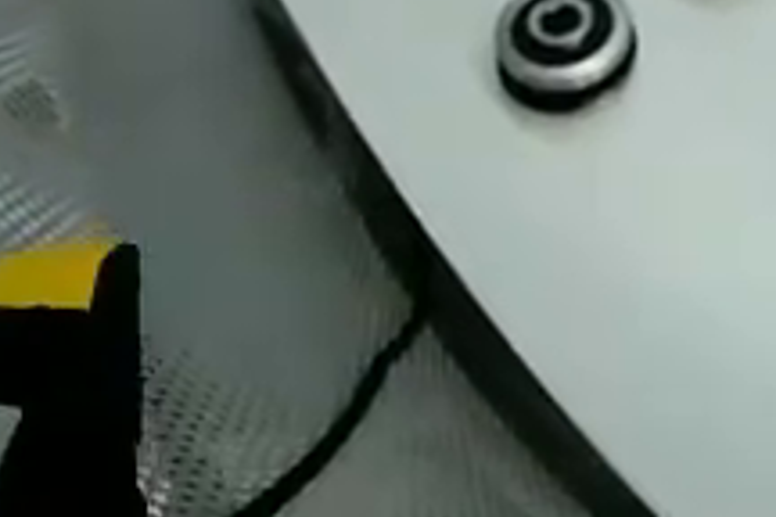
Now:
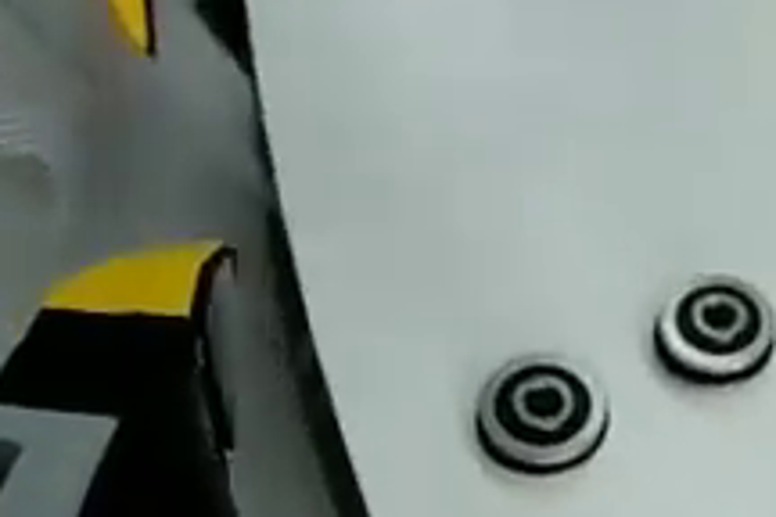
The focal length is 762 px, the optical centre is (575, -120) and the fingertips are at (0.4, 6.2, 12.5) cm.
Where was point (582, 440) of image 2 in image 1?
[611, 54]
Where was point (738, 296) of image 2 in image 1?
out of view
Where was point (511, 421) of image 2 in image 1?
[532, 47]
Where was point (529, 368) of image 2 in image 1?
out of view
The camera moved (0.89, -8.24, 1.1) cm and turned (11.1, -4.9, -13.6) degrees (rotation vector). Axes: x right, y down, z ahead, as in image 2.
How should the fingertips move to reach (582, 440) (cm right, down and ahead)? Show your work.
Match in image 1: (611, 54)
Lens distortion: too large to triangulate
Estimated depth ≈ 19.3 cm
Right of the camera ≈ 0.2 cm
Down from the camera ≈ 17.7 cm
From the fingertips = (right, down, depth) - fingertips = (0.2, 17.7, 19.3) - (0.4, 6.2, 12.5) = (-0.2, 11.5, 6.8) cm
Is that point where the fingertips would close? no
